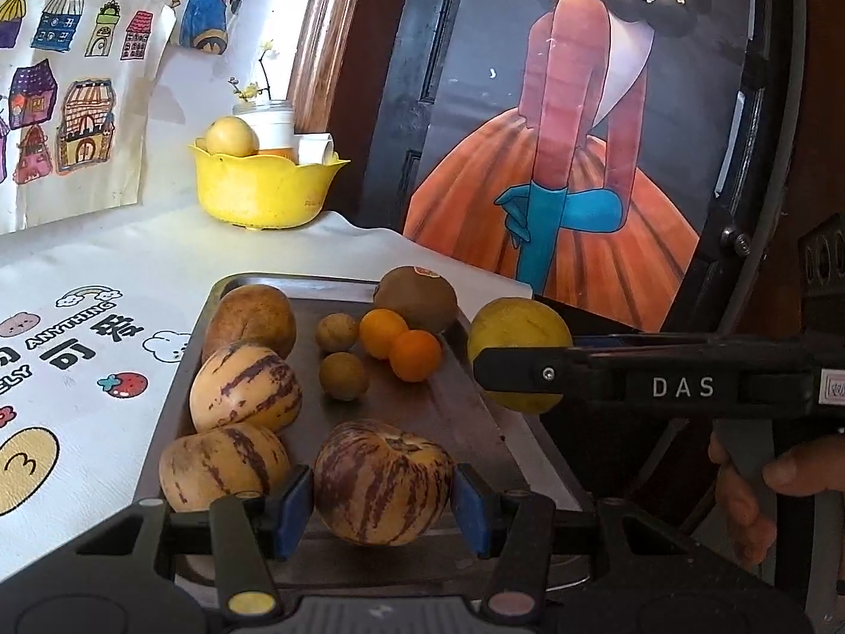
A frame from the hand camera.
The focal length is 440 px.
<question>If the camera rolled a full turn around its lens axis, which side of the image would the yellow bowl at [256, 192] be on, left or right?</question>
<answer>Left.</answer>
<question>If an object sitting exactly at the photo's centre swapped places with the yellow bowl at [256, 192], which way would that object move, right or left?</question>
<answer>Left.</answer>
